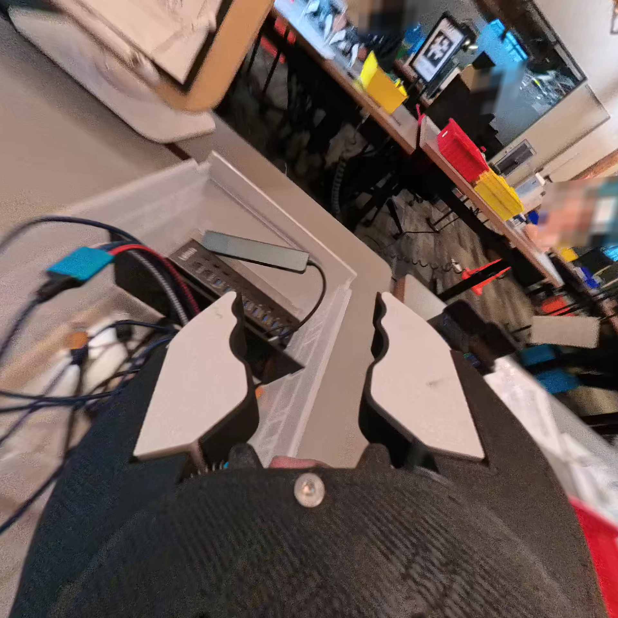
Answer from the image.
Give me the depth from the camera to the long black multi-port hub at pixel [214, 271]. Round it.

approximately 12 inches

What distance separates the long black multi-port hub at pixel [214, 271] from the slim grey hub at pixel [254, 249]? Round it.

approximately 2 inches

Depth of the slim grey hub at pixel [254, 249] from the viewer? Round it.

approximately 13 inches

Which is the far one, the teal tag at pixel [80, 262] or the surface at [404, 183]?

the surface at [404, 183]

